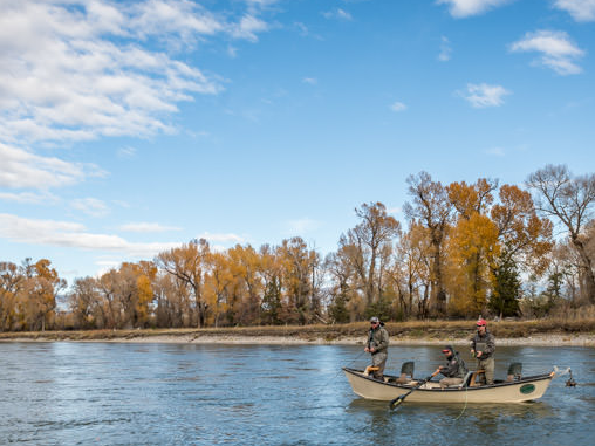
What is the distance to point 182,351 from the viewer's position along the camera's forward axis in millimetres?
57425

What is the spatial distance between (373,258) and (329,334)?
496 inches

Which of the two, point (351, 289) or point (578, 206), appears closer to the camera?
point (578, 206)

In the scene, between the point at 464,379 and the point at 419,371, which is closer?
the point at 464,379

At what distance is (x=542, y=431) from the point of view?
16253 mm

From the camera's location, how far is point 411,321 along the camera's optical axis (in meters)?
65.3

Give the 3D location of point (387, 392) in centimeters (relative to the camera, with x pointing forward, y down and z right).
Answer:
(2094, 619, 322)

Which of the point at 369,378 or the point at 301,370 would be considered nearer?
the point at 369,378

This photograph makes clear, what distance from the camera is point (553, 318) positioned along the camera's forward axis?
54.2 metres

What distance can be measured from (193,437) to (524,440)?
344 inches

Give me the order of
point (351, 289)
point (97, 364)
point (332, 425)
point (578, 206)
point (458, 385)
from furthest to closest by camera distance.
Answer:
point (351, 289) > point (578, 206) > point (97, 364) > point (458, 385) > point (332, 425)

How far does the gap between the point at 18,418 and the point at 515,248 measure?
189ft

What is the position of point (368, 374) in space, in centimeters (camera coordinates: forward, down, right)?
(2160, 569, 262)

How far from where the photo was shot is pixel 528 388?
799 inches

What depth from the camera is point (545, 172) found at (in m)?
64.3

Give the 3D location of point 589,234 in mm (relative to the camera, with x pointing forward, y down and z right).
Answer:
(64433, 1449, 31008)

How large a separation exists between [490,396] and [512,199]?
166ft

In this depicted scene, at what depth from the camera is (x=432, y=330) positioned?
60198mm

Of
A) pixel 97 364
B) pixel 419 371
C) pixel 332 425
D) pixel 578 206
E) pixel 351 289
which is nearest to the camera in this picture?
pixel 332 425

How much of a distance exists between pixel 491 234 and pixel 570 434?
49853mm

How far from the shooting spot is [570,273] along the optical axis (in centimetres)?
6830

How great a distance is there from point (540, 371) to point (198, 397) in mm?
16889

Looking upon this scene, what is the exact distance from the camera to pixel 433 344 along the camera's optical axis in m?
56.5
